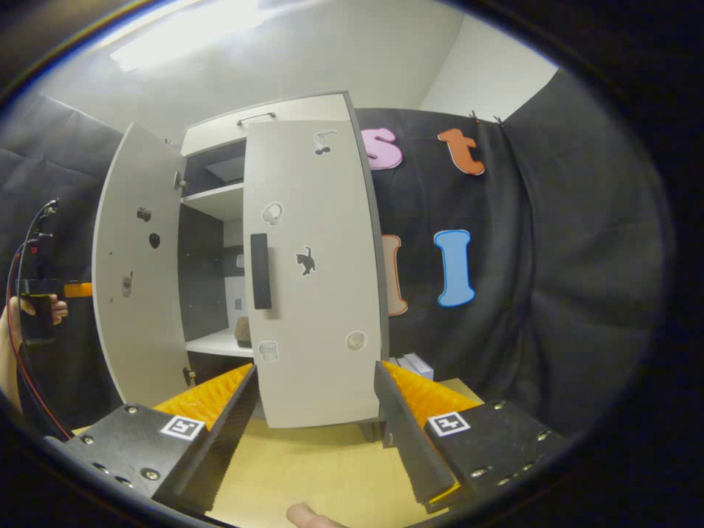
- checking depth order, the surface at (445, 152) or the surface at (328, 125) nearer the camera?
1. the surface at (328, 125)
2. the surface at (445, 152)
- 1
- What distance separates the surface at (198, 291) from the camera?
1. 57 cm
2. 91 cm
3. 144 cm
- 1
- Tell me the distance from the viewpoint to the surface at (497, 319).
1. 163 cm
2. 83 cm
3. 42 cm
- 2
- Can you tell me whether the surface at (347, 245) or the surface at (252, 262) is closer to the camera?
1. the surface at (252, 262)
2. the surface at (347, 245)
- 1
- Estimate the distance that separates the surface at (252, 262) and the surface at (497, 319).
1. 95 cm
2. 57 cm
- 1
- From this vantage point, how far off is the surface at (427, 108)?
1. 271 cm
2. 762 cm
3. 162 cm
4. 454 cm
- 3
